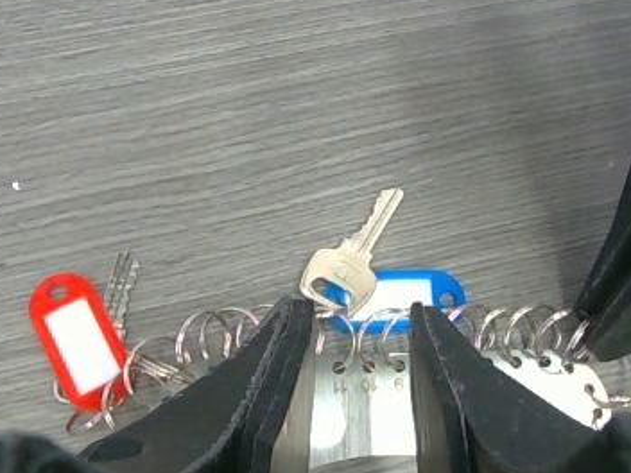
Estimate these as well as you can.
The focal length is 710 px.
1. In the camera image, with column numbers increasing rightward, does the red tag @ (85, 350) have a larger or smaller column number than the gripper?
Smaller
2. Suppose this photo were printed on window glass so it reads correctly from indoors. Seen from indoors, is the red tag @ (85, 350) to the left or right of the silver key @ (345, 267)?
Left
